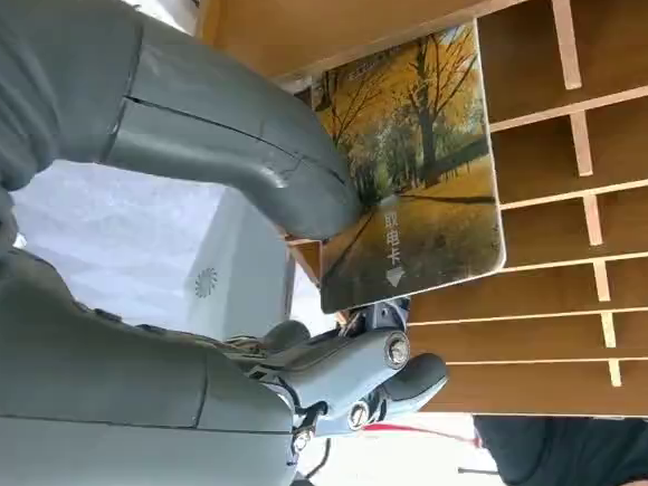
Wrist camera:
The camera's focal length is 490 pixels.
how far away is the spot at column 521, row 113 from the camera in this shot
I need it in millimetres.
roughly 115 mm
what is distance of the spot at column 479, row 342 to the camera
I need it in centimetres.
roughly 19.4 cm
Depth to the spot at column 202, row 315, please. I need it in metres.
roughly 1.392 m
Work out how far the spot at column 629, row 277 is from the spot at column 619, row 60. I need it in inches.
roughly 3.1 in
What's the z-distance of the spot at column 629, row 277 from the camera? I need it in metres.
roughly 0.153 m
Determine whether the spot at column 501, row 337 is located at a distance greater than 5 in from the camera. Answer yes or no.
yes
